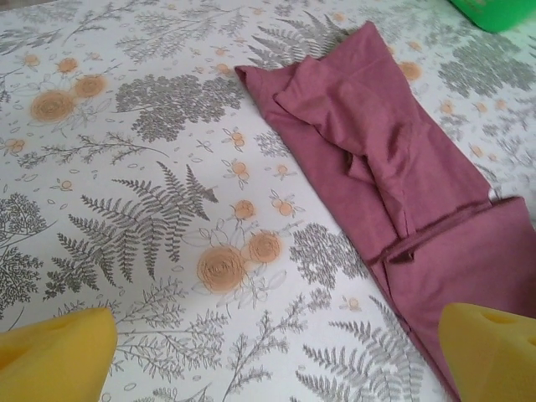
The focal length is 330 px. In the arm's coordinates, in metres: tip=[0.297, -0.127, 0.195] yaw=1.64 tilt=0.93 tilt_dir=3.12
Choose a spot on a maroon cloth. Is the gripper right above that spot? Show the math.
Maroon cloth: pixel (436, 244)
Going straight down, the gripper lands at: (249, 350)
Offset right in the image ≈ 0.173 m
Offset up in the image ≈ 0.089 m
Image right, in the arm's axes = (cos(yaw), sin(yaw)) = (cos(1.64), sin(1.64)) = (-0.069, 0.998)
Image up, in the arm's axes = (-sin(yaw), cos(yaw)) = (-0.998, -0.069)
Move = offset right × image right + offset up × image up = 0.173 × (-0.069, 0.998) + 0.089 × (-0.998, -0.069) = (-0.101, 0.167) m
New position = tip + move = (0.297, -0.127) + (-0.101, 0.167) = (0.196, 0.040) m
Distance to move = √((-0.101)² + 0.167²) = 0.195 m
Lined up (within 0.02 m)? 0.195 ≥ 0.02, so no
